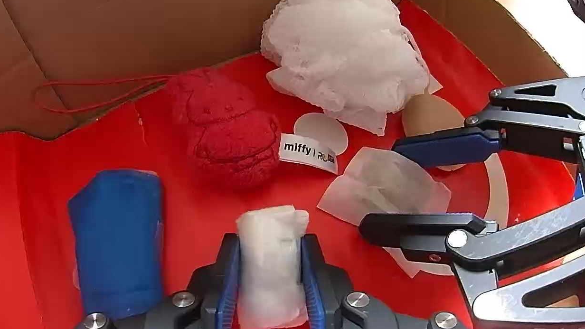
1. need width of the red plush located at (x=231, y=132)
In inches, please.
about 1.7 inches
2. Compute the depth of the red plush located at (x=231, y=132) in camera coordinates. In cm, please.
about 12.7 centimetres
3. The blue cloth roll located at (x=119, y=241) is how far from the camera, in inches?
about 4.5 inches
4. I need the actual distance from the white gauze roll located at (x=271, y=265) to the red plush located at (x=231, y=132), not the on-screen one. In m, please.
about 0.059 metres
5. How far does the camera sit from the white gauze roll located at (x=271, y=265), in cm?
about 10.6 centimetres
